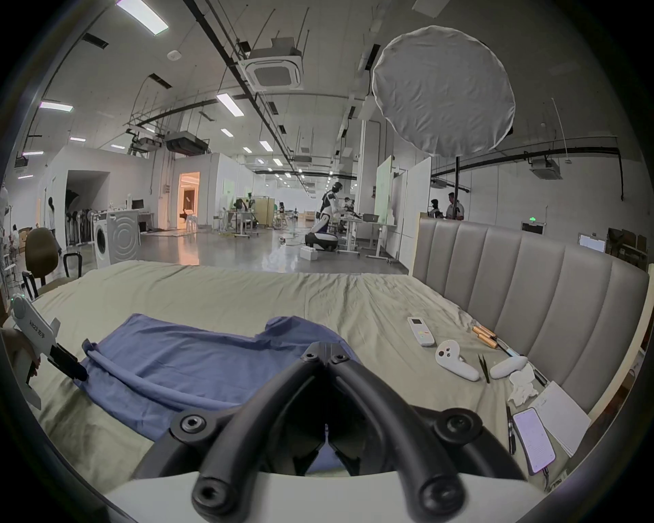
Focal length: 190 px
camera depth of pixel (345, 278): 3 feet
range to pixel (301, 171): 23 feet
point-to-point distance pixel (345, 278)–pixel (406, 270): 8 feet
